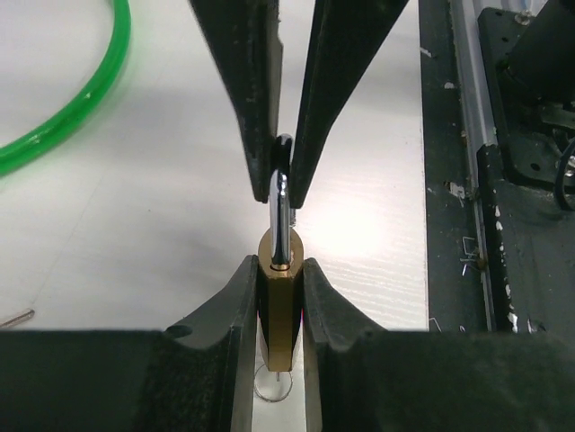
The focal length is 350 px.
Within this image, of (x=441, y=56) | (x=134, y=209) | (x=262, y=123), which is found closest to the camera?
(x=262, y=123)

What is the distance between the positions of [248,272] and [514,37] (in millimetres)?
326

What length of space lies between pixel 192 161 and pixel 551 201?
229 millimetres

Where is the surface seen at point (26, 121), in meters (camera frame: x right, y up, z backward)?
(-0.163, 0.062, -0.214)

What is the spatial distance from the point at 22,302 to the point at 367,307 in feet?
0.55

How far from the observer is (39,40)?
9.95 inches

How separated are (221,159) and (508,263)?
0.18m

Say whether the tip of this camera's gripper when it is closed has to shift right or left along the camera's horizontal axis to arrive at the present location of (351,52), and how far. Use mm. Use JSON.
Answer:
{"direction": "right", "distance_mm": 18}

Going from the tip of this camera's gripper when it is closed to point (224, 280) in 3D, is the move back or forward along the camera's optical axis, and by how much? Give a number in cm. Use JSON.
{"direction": "forward", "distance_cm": 2.8}

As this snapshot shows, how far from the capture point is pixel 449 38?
0.34 metres

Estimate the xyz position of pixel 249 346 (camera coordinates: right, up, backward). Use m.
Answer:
(-0.008, -0.026, -0.073)

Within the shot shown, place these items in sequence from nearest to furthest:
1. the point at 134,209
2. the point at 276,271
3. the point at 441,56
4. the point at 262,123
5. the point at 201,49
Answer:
the point at 262,123 < the point at 276,271 < the point at 134,209 < the point at 201,49 < the point at 441,56

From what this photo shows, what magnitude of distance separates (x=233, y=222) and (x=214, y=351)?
0.15 meters

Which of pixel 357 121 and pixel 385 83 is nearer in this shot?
pixel 357 121

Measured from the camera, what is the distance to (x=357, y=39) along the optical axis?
7.6cm

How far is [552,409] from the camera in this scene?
0.100 feet

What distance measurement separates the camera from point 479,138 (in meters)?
0.25

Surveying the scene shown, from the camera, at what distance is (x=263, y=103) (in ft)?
0.31

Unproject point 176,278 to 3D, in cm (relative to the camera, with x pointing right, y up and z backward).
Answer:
(-5.7, -2.9, -17.5)

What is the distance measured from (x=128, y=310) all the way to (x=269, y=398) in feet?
0.25

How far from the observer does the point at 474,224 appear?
0.754 feet

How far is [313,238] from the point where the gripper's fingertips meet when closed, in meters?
0.05

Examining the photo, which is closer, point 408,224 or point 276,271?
point 276,271

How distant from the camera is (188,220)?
0.19 meters

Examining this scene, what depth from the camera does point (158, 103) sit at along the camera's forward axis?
0.23m

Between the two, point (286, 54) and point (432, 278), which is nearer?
point (432, 278)

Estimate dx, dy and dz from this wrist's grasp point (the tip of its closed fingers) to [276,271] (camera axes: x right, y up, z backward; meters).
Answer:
(-0.001, 0.002, 0.030)
